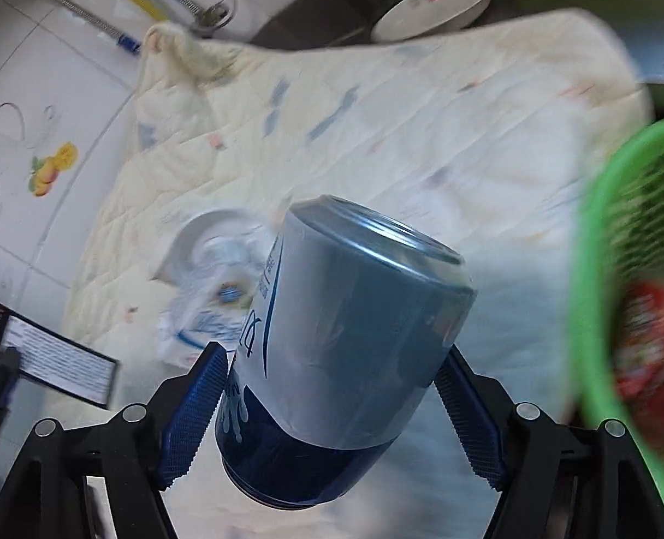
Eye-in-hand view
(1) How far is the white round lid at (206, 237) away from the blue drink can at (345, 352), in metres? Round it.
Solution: 0.21 m
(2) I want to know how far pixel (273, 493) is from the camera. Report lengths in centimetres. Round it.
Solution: 10 cm
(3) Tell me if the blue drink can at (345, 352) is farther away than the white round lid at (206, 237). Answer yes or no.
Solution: no
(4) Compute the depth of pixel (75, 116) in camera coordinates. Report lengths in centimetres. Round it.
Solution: 37 cm
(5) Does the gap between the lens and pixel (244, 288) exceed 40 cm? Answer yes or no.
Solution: no
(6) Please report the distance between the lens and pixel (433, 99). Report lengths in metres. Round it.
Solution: 0.26 m
